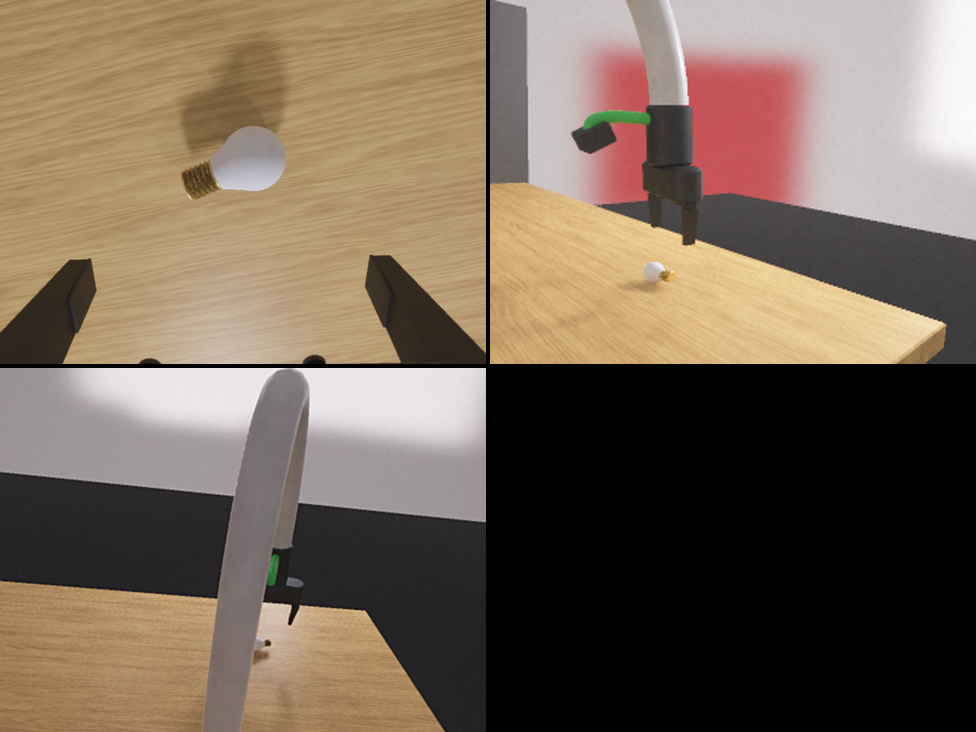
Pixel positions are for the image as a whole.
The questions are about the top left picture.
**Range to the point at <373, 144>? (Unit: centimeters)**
The point at <373, 144> sits 18.7 cm from the camera.

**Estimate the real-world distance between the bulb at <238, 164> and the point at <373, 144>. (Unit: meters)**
The 3D distance between the bulb at <238, 164> and the point at <373, 144> comes to 0.065 m.

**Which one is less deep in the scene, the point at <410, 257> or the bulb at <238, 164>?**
The point at <410, 257> and the bulb at <238, 164> differ in depth, and the closer of them is the bulb at <238, 164>.

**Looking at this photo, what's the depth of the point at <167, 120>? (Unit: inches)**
The depth of the point at <167, 120> is 7.0 in.

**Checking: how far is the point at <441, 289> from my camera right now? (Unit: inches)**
The camera is separated from the point at <441, 289> by 9.0 in.

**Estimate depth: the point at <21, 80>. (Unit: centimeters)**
The camera is separated from the point at <21, 80> by 16.8 cm.

